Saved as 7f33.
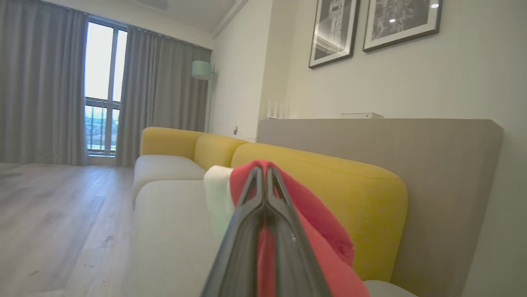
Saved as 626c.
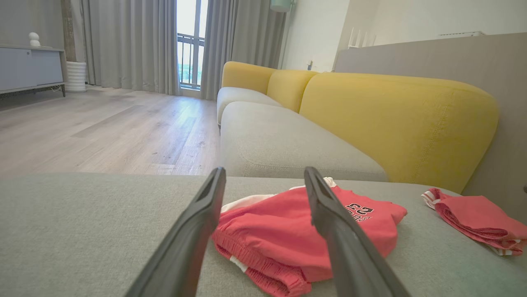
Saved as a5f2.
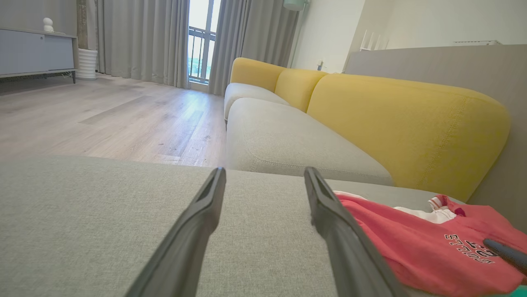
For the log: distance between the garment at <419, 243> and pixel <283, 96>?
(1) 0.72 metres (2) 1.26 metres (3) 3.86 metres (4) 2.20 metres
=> (4) 2.20 metres
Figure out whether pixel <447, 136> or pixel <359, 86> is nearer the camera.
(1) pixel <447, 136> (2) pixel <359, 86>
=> (1) pixel <447, 136>
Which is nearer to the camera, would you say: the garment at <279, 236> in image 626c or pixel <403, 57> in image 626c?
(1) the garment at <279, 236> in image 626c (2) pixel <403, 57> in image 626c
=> (1) the garment at <279, 236> in image 626c
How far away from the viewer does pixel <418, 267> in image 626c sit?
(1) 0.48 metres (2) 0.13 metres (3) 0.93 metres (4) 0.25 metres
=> (4) 0.25 metres
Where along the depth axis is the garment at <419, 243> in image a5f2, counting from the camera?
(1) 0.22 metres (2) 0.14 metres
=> (1) 0.22 metres
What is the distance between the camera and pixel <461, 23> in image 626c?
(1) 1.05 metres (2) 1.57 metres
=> (1) 1.05 metres
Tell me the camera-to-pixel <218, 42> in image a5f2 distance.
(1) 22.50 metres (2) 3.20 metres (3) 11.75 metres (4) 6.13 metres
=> (2) 3.20 metres
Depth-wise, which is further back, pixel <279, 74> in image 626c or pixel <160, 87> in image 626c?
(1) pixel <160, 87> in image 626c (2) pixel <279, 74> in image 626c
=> (1) pixel <160, 87> in image 626c
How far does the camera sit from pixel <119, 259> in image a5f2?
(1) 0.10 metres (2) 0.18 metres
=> (2) 0.18 metres
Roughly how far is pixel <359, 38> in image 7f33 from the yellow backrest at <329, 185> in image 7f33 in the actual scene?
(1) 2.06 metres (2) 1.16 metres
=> (2) 1.16 metres
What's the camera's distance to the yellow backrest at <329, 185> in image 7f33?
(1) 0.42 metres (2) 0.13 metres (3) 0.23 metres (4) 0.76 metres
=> (4) 0.76 metres
